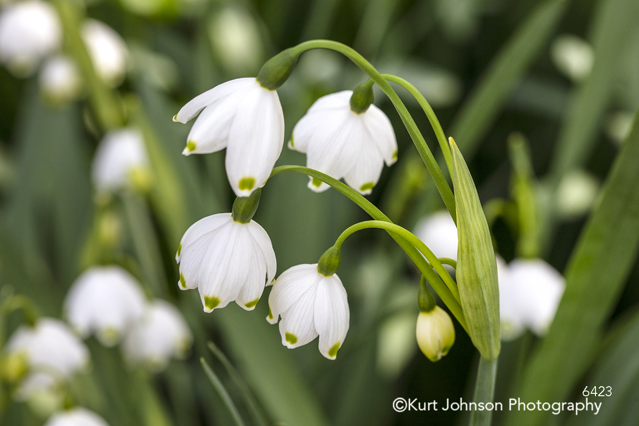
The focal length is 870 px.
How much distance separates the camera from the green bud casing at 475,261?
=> Its depth is about 16.2 cm.
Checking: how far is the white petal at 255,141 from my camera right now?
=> 15.0 cm from the camera.
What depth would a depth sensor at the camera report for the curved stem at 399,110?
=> 15.9 cm from the camera.
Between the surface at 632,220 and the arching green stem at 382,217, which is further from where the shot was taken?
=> The surface at 632,220 is farther.
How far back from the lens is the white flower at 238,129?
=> Maybe 15.1 cm.
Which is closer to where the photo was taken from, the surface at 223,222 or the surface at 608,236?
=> The surface at 223,222 is nearer the lens.
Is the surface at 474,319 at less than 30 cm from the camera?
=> yes
